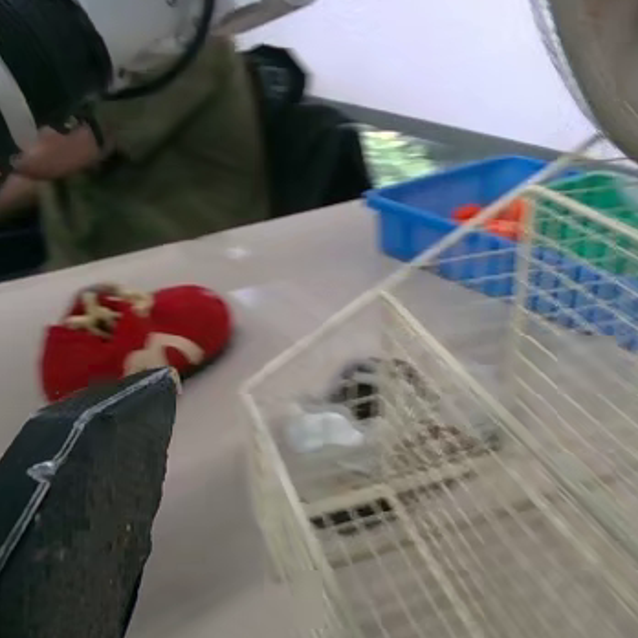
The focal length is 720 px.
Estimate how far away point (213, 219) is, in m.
0.915
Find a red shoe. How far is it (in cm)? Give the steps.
Position in the image: (114, 334)
Opposite edges: (45, 349), (229, 317)
Apparent size = sqrt((229 - 45)^2 + (349 - 317)^2) = 187 px
Physical size: about 12.4 cm
Distance from the camera = focal length * physical size / apparent size = 720 * 12.4 / 187 = 47.7 cm
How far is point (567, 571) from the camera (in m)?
0.336
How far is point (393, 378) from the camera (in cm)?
37.1
